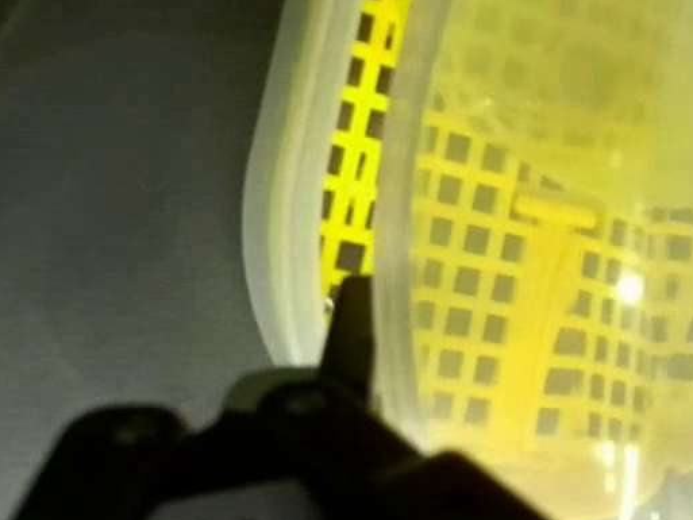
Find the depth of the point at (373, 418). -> 11.7 cm
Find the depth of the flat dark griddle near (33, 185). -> 24.9 cm
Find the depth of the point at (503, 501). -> 9.3 cm
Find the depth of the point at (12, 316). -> 25.0 cm
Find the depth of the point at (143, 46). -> 25.4 cm
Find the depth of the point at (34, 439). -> 25.4 cm
